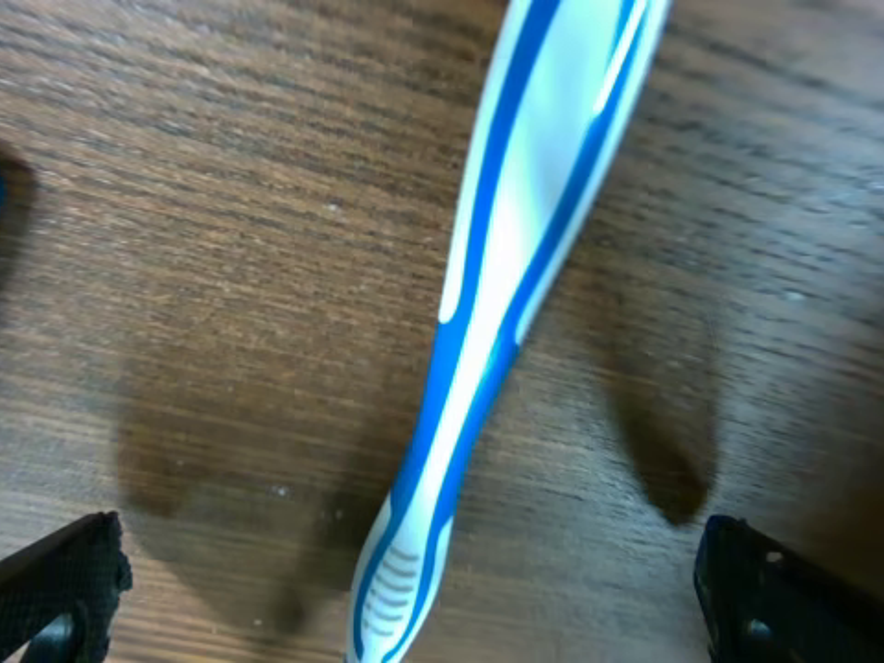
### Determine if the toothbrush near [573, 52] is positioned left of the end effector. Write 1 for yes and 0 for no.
0

